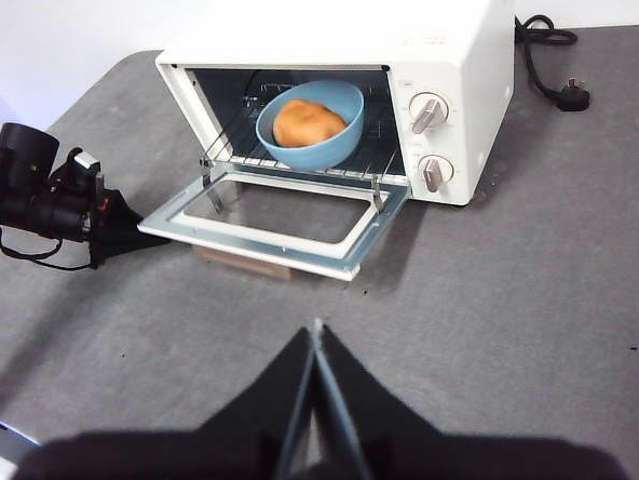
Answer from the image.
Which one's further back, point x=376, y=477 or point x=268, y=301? point x=268, y=301
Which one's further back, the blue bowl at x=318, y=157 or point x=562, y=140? point x=562, y=140
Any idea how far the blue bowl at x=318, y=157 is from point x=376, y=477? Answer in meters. roughly 0.455 m
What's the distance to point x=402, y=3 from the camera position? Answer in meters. roughly 0.495 m
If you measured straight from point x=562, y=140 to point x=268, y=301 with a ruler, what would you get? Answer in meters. roughly 0.406 m
